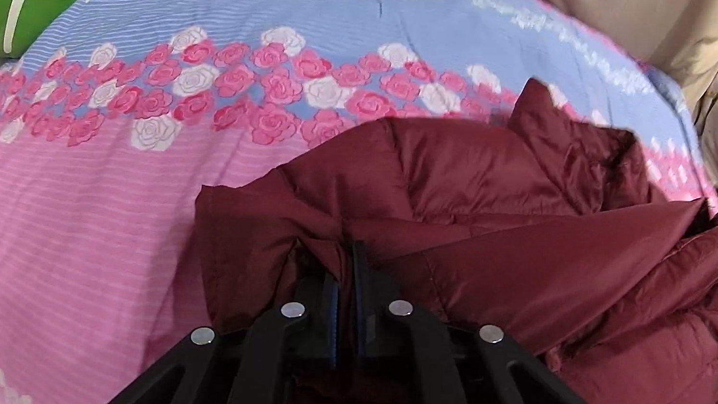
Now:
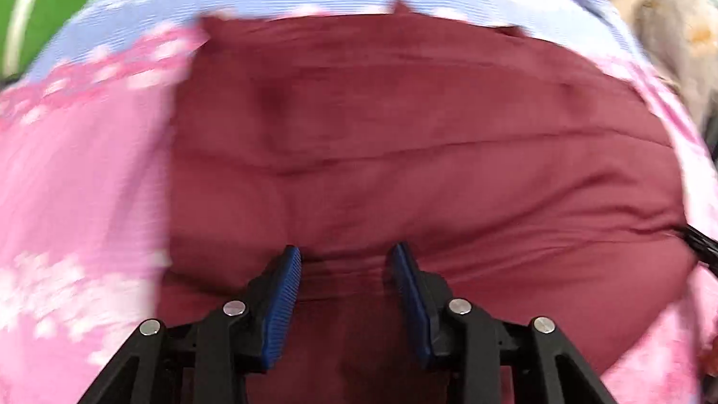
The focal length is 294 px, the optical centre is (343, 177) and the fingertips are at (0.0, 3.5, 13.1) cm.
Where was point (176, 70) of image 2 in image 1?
[198, 120]
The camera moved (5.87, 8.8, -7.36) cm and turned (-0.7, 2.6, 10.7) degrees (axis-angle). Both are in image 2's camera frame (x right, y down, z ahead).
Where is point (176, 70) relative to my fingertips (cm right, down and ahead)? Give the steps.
Match in image 1: (198, 120)
Lens distortion: too large to triangulate
Estimated depth ≈ 22.5 cm
Right of the camera ≈ -15.4 cm
Down from the camera ≈ -9.8 cm
Offset = (right, down, depth) - fingertips = (-15.4, -9.8, 22.5) - (0.0, 3.5, 13.1) = (-15.4, -13.3, 9.4) cm
Is that point where the fingertips would close? no
